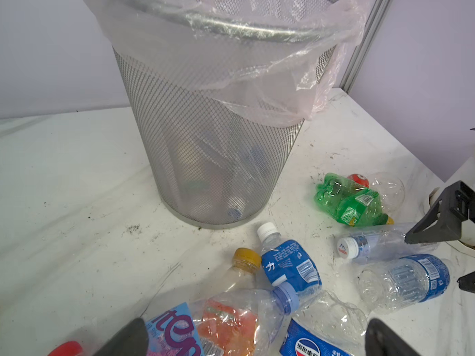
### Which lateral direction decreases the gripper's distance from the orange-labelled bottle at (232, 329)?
left

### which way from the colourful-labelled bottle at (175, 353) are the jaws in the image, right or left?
right

